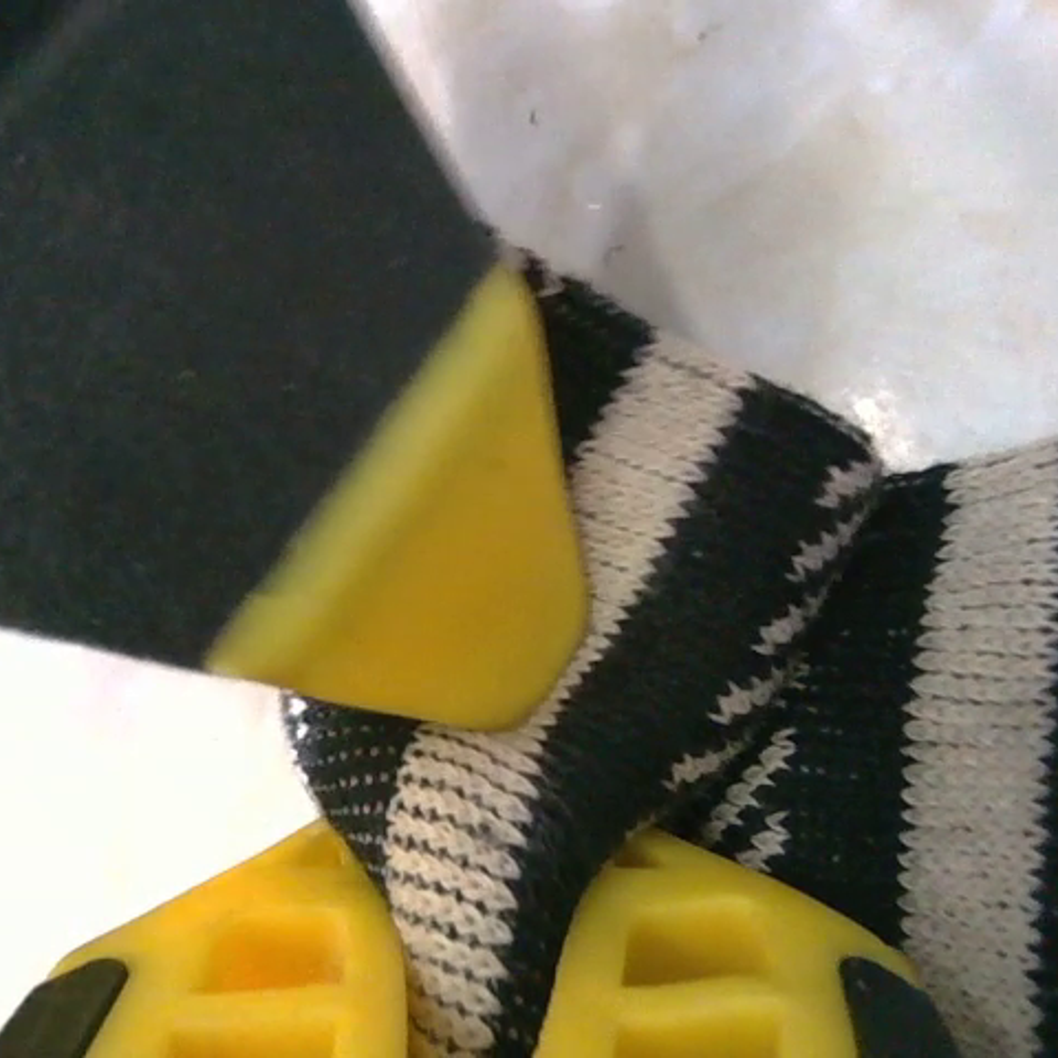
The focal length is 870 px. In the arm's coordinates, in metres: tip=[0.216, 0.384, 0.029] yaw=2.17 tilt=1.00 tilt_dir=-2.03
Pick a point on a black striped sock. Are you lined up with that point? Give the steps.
Black striped sock: pixel (770, 552)
Spot straight below the gripper: (549, 867)
Offset right in the image ≈ 0.040 m
Offset up in the image ≈ 0.026 m
Image right, in the arm's axes = (cos(yaw), sin(yaw)) = (cos(2.17), sin(2.17)) = (-0.564, 0.826)
Image up, in the arm's axes = (-sin(yaw), cos(yaw)) = (-0.826, -0.564)
Move = offset right × image right + offset up × image up = 0.040 × (-0.564, 0.826) + 0.026 × (-0.826, -0.564) = (-0.044, 0.018) m
Target = tip + move = (0.216, 0.384) + (-0.044, 0.018) = (0.172, 0.402) m
Length of the move = √((-0.044)² + 0.018²) = 0.048 m
Lined up (within 0.02 m)? 0.048 ≥ 0.02, so no
